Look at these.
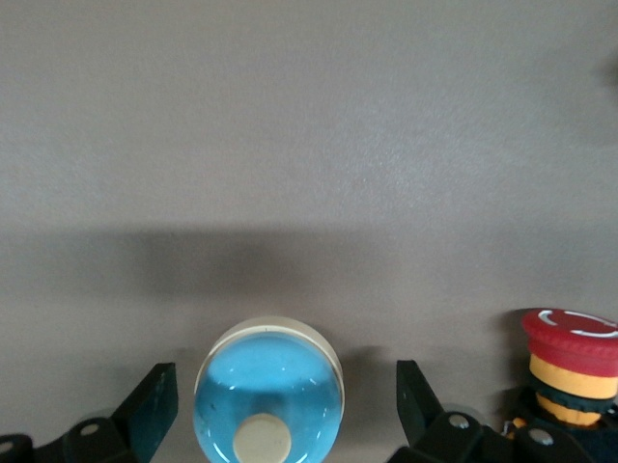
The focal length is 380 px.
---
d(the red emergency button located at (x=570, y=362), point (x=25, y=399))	22.6 cm
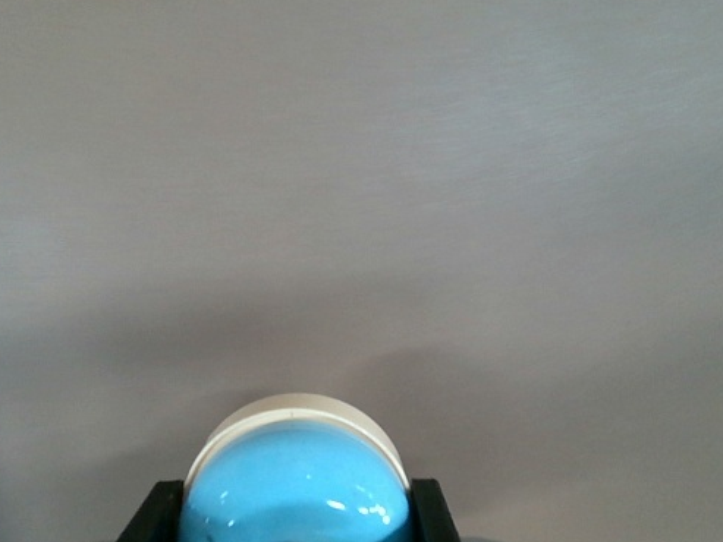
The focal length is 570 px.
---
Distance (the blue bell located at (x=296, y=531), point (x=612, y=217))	15.6 cm
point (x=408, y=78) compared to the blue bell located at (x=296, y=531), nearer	the blue bell located at (x=296, y=531)
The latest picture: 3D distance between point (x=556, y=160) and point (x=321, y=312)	10.0 cm
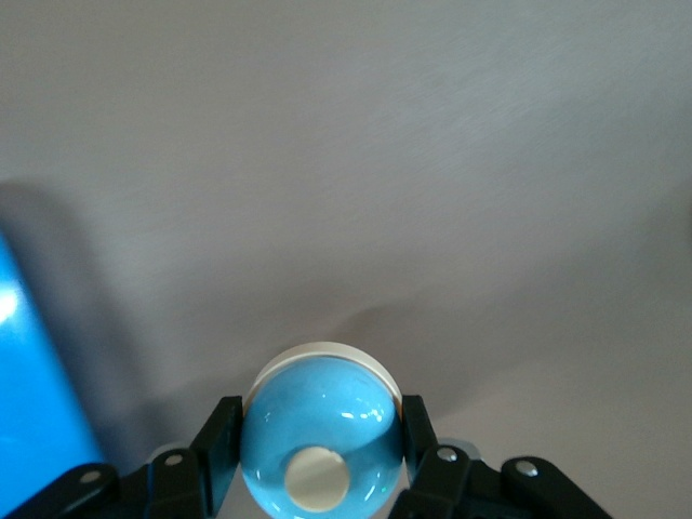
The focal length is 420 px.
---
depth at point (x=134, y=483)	10.9 cm
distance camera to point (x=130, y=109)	19.2 cm
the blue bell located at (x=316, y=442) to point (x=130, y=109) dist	16.9 cm
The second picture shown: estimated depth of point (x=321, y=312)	20.8 cm
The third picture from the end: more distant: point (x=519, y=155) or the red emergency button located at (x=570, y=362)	point (x=519, y=155)
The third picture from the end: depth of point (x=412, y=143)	15.9 cm
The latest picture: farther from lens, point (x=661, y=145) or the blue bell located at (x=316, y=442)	point (x=661, y=145)
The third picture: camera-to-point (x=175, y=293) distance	20.3 cm
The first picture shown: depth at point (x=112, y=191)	16.0 cm
